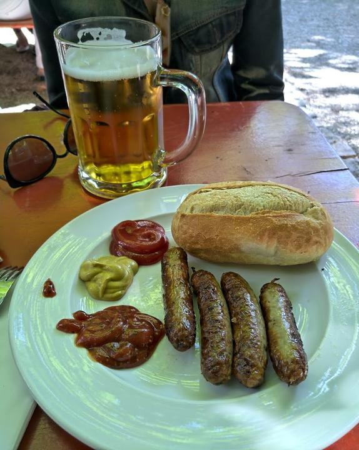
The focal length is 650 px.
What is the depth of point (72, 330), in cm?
44.4
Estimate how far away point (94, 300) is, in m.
0.479
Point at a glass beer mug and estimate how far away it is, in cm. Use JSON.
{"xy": [122, 103], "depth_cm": 53.2}
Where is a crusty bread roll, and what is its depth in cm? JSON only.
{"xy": [252, 224], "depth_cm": 49.4}
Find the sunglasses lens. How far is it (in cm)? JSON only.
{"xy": [29, 159], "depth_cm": 60.2}
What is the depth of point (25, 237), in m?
0.539
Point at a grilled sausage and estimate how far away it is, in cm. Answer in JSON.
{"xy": [213, 329], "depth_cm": 43.2}
